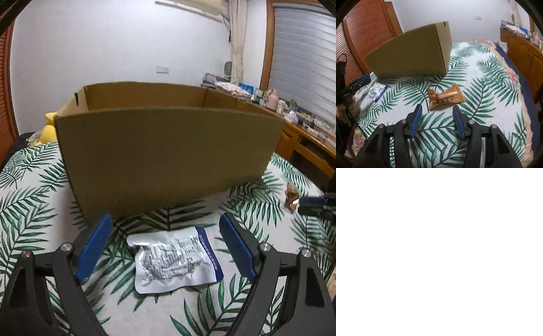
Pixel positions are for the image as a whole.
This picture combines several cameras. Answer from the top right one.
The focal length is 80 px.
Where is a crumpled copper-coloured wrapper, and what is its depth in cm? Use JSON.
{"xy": [445, 96], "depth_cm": 13.0}
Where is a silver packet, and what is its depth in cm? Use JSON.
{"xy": [377, 91], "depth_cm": 20.4}
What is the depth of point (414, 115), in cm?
8.8
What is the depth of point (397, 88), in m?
0.206
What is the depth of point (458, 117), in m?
0.084
